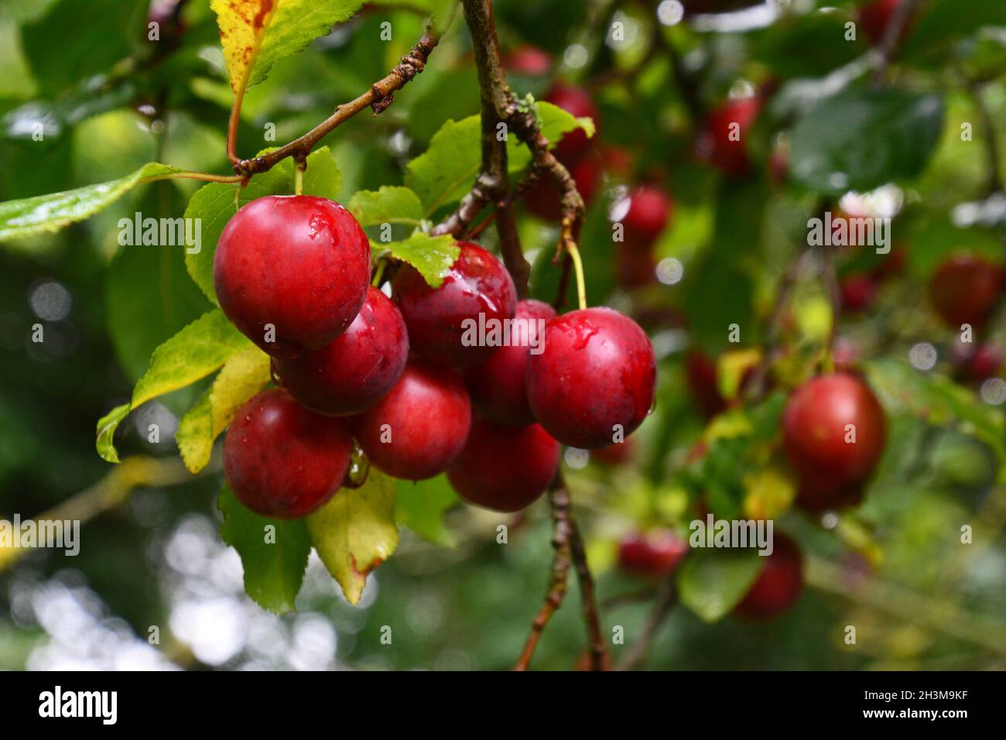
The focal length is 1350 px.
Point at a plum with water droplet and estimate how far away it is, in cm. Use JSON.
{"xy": [292, 272], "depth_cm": 24.5}
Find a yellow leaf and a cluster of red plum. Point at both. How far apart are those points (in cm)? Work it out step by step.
Yellow leaf: pixel (356, 532), depth ≈ 29.6 cm
Cluster of red plum: pixel (409, 368), depth ≈ 28.3 cm
Difference in the image plane ≈ 3.8 cm
Depth difference = 29.6 − 28.3 = 1.3 cm
Total distance = √(difference in the image plane² + depth difference²) = √(3.8² + 1.3²) = 4.0 cm
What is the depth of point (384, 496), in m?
0.299
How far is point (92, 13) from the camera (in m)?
0.390
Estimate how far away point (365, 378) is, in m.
0.261
